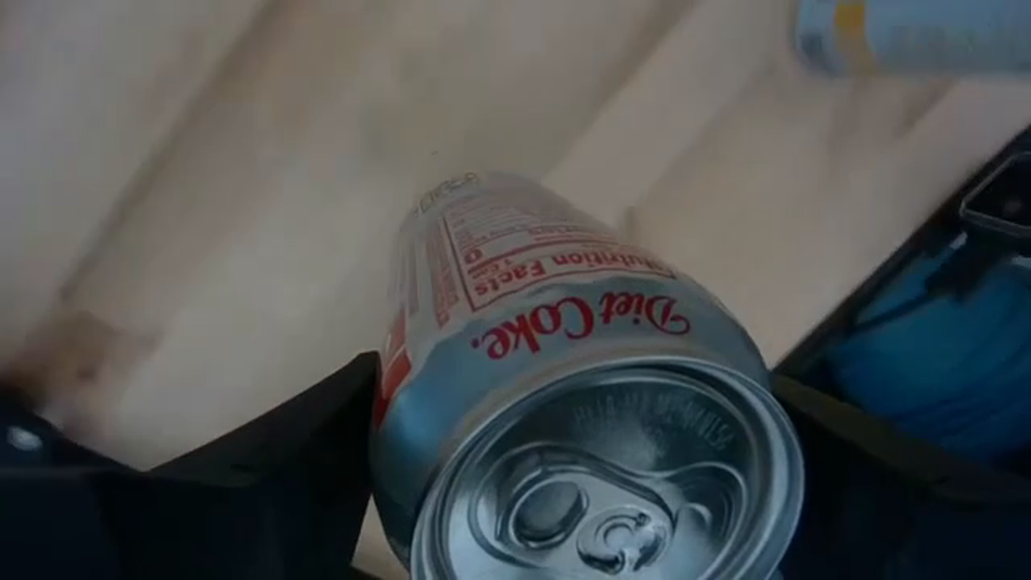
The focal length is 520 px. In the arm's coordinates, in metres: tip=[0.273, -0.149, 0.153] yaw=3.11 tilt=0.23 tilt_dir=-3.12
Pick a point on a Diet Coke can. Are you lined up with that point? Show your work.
Diet Coke can: pixel (563, 401)
Where the gripper would land: (567, 386)
Error right in the image ≈ -0.014 m
Error up in the image ≈ 0.021 m (as if seen from straight overhead; perspective puts the point's pixel below the landing spot)
Image right, in the arm's axes = (cos(yaw), sin(yaw)) = (cos(3.11), sin(3.11)) = (-1.000, 0.032)
Image up, in the arm's axes = (-sin(yaw), cos(yaw)) = (-0.032, -1.000)
Move = error right × image right + error up × image up = -0.014 × (-1.000, 0.032) + 0.021 × (-0.032, -1.000) = (0.013, -0.021) m
Goal = tip + move = (0.273, -0.149) + (0.013, -0.021) = (0.286, -0.170) m
Distance to move = √(0.013² + (-0.021)²) = 0.025 m
Lined up (within 0.02 m)? 0.025 ≥ 0.02, so no
